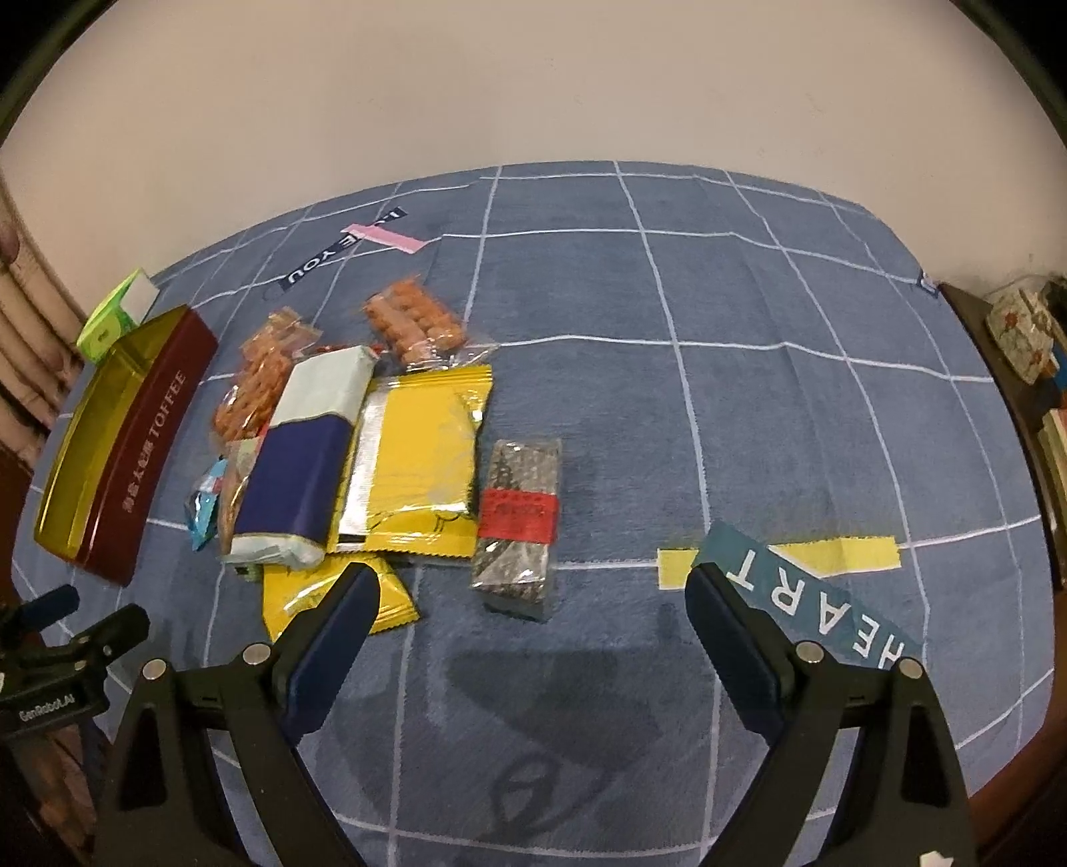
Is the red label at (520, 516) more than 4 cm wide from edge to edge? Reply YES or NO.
NO
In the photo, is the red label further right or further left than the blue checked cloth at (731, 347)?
left
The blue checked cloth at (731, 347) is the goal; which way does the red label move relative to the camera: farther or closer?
farther
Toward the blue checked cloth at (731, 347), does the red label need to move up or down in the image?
up
